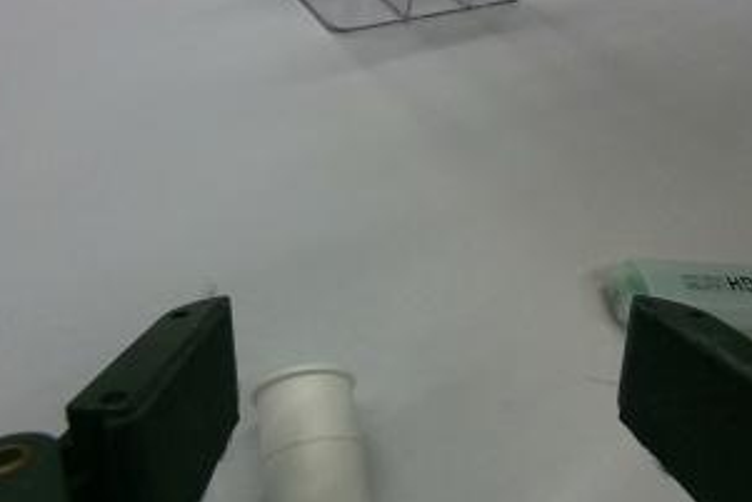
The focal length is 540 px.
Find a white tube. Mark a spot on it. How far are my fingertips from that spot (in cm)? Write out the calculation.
Where the fingertips would meet: pixel (436, 321), depth ≈ 11.2 cm
White tube: pixel (318, 470), depth ≈ 11.8 cm
Forward = object depth - fingertip depth = 11.8 - 11.2 = 0.6 cm
Right of the fingertips ≈ -2.5 cm
Down from the fingertips ≈ 3.3 cm
Total distance = √(forward² + right² + down²) = √(0.6² + (-2.5)² + 3.3²) = 4.2 cm
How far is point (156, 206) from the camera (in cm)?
18.2
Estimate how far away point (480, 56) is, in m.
0.273
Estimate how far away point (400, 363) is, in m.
0.161
